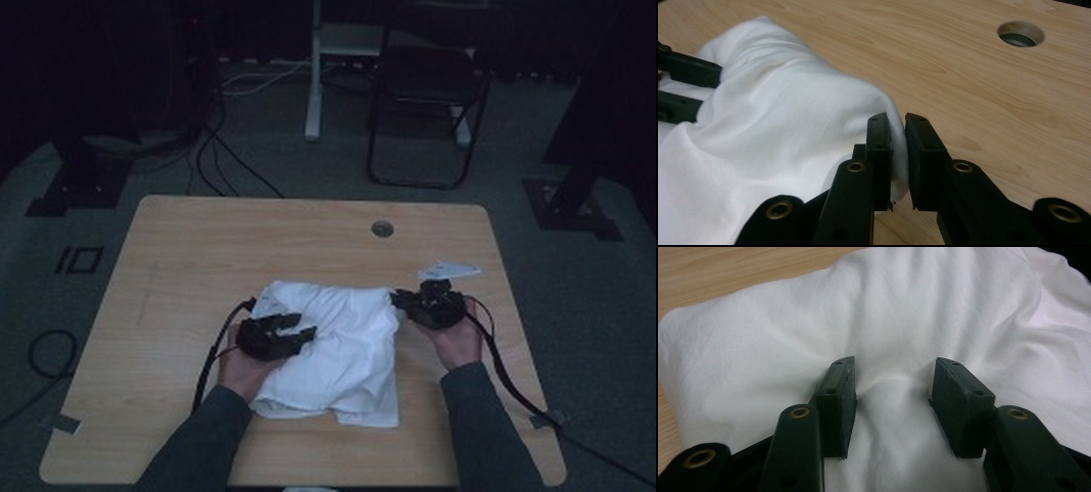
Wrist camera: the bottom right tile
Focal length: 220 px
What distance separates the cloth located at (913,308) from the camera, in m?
About 0.13 m from the camera.
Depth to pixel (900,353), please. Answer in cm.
13 cm, roughly.
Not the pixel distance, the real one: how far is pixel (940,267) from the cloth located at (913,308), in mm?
It's about 38 mm.
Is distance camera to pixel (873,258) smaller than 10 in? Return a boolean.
True
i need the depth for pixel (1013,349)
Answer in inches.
Somewhere near 6 in.
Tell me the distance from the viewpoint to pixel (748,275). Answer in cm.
22 cm from the camera.
